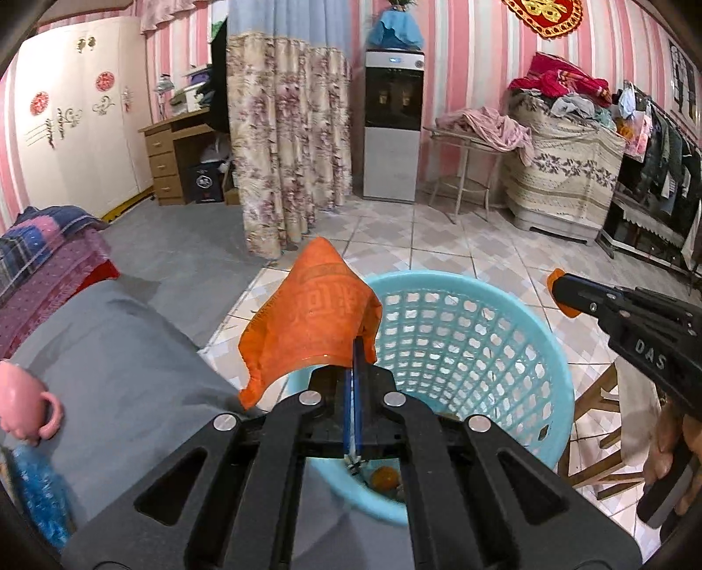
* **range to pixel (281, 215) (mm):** 1087
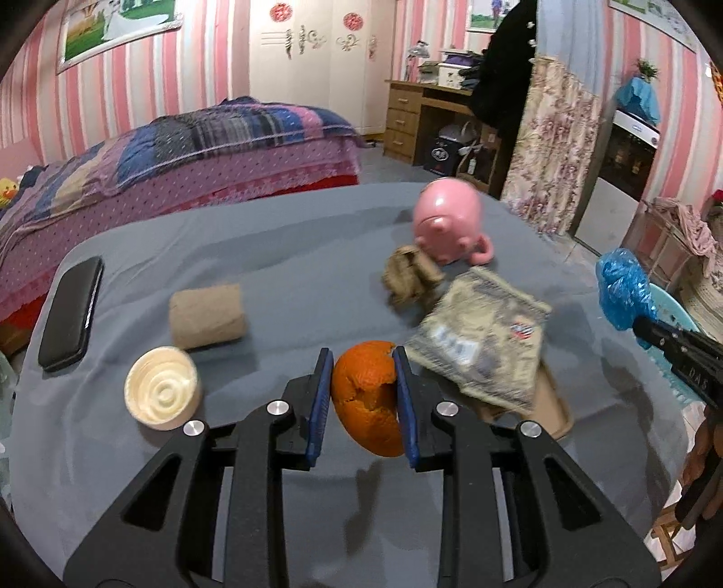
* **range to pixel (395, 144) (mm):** 2246
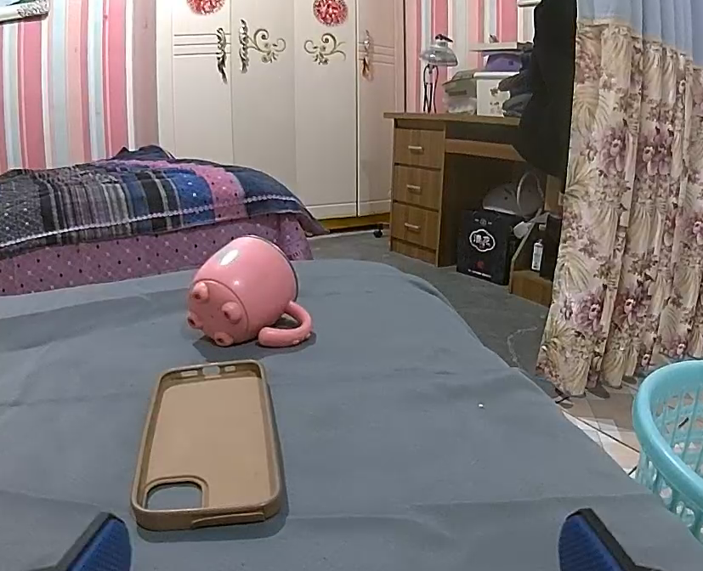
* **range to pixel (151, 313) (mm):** 460
